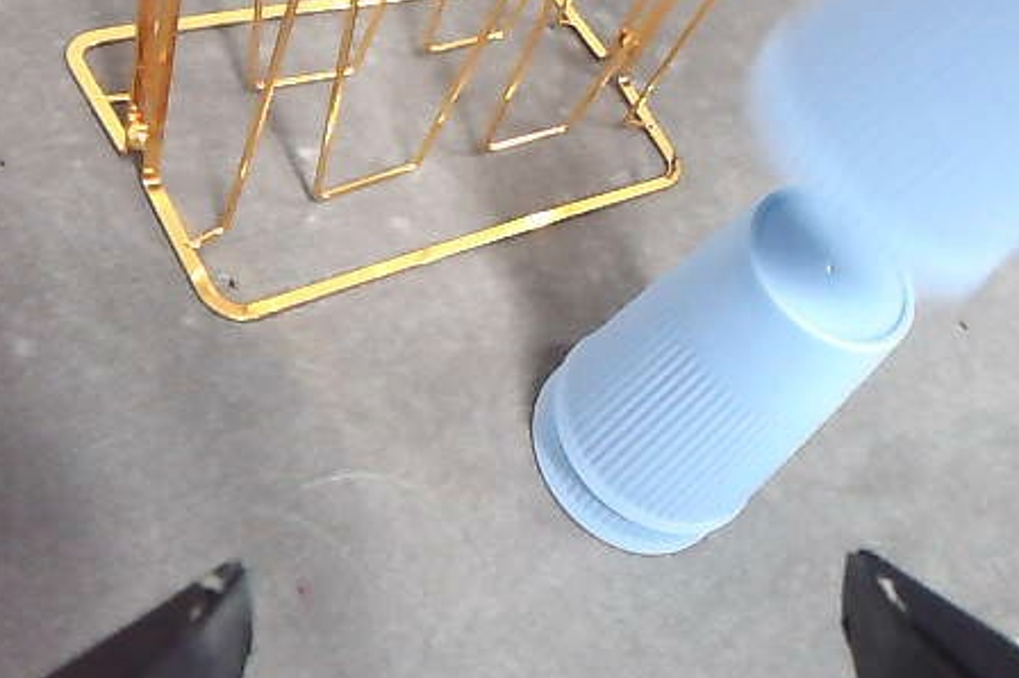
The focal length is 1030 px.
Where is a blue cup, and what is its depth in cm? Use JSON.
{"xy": [681, 406], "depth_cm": 31.3}
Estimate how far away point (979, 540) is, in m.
0.442
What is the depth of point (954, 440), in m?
0.467
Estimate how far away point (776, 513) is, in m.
0.407
